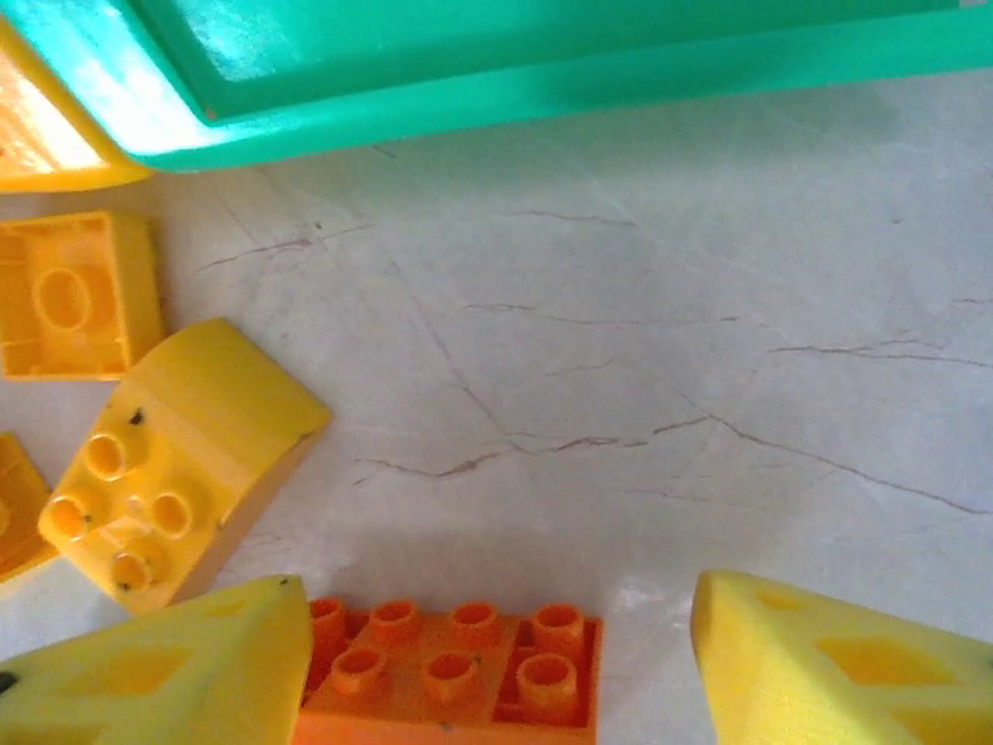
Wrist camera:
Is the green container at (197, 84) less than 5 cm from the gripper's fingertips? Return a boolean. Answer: false
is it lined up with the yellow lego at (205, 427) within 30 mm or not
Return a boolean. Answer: false
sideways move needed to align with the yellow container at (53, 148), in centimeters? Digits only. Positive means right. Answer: -6.2
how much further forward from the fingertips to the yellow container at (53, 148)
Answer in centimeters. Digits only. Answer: 2.1
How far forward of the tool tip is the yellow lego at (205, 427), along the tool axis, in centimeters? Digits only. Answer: 2.6
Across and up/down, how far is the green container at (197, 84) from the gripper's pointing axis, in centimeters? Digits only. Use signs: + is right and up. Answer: [-3.8, 7.2]
